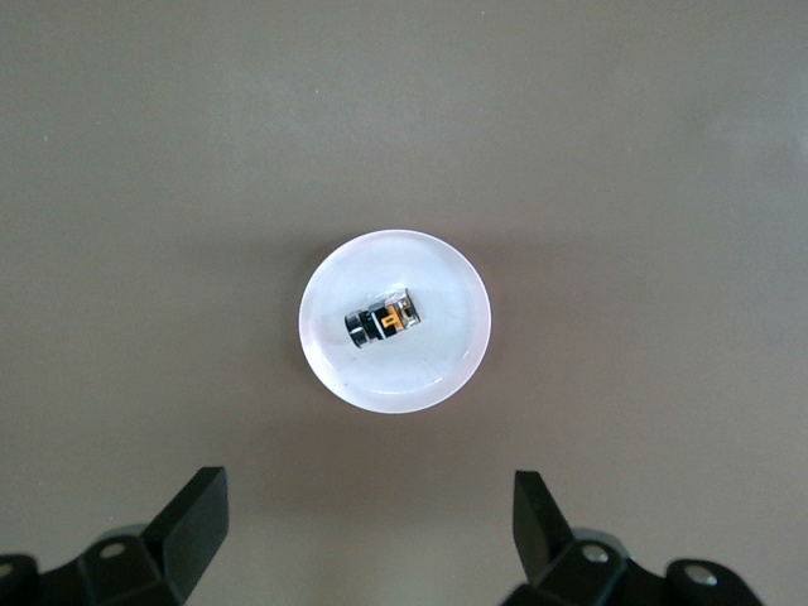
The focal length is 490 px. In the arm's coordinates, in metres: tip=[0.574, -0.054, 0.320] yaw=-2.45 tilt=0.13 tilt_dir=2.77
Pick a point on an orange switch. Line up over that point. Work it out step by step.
Orange switch: pixel (385, 321)
Spot straight below the gripper: (371, 292)
Error right in the image ≈ 0.013 m
Error up in the image ≈ -0.021 m
Image right, in the arm's axes = (cos(yaw), sin(yaw)) = (cos(-2.45), sin(-2.45)) = (-0.770, -0.638)
Image up, in the arm's axes = (-sin(yaw), cos(yaw)) = (0.638, -0.770)
Move = error right * image right + error up * image up = 0.013 * (-0.770, -0.638) + (-0.021) * (0.638, -0.770) = (-0.023, 0.008) m
New position = tip + move = (0.574, -0.054) + (-0.023, 0.008) = (0.551, -0.046) m
Length of the move = sqrt((-0.023)^2 + 0.008^2) = 0.024 m
Already lined up (within 0.02 m)? 0.024 >= 0.02, so no
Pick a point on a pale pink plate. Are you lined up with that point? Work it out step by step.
Pale pink plate: pixel (429, 379)
Spot straight below the gripper: (371, 292)
Error right in the image ≈ 0.058 m
Error up in the image ≈ -0.092 m
Image right, in the arm's axes = (cos(yaw), sin(yaw)) = (cos(-2.45), sin(-2.45)) = (-0.770, -0.638)
Image up, in the arm's axes = (-sin(yaw), cos(yaw)) = (0.638, -0.770)
Move = error right * image right + error up * image up = 0.058 * (-0.770, -0.638) + (-0.092) * (0.638, -0.770) = (-0.103, 0.034) m
New position = tip + move = (0.574, -0.054) + (-0.103, 0.034) = (0.471, -0.020) m
Length of the move = sqrt((-0.103)^2 + 0.034^2) = 0.108 m
Lined up (within 0.02 m)? 0.108 >= 0.02, so no
